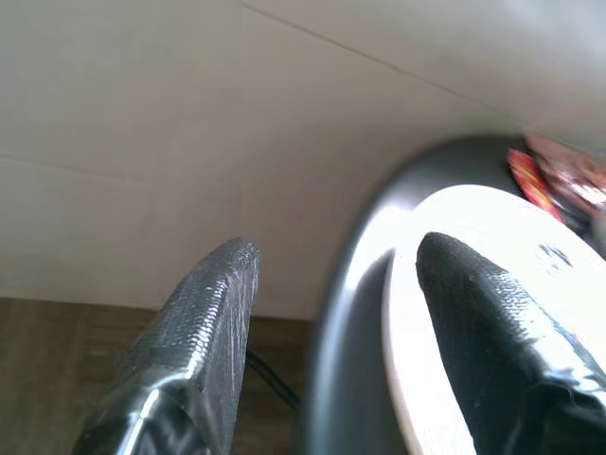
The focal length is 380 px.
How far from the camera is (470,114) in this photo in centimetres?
38.3

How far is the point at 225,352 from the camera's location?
2.64 inches

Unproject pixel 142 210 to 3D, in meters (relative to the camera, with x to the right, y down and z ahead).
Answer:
(-0.207, -0.016, 0.495)

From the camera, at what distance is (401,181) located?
267 millimetres

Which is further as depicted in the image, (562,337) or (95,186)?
(95,186)

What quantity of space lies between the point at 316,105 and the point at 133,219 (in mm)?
306

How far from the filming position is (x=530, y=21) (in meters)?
0.300

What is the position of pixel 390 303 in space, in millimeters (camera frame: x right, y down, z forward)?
(39, 36, 172)

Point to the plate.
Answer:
(411, 327)

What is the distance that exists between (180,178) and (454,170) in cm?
29.4

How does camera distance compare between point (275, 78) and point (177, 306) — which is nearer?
point (177, 306)

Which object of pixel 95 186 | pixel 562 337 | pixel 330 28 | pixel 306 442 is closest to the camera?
pixel 562 337

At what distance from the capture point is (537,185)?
14.20 inches

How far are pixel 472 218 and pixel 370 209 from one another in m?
0.070

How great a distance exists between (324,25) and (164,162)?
0.224 metres

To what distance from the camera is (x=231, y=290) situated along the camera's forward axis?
74 mm

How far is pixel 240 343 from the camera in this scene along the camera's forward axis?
0.078m

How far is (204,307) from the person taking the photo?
0.220 feet
